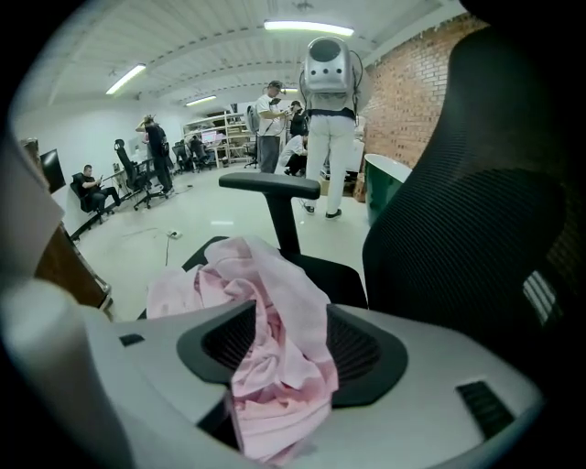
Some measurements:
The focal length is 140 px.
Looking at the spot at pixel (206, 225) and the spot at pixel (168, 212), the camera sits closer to the spot at pixel (206, 225).
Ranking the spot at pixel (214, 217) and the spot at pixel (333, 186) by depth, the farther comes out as the spot at pixel (214, 217).
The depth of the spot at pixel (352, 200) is 1.9 m.
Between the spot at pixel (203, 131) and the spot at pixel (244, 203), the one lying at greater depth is the spot at pixel (203, 131).
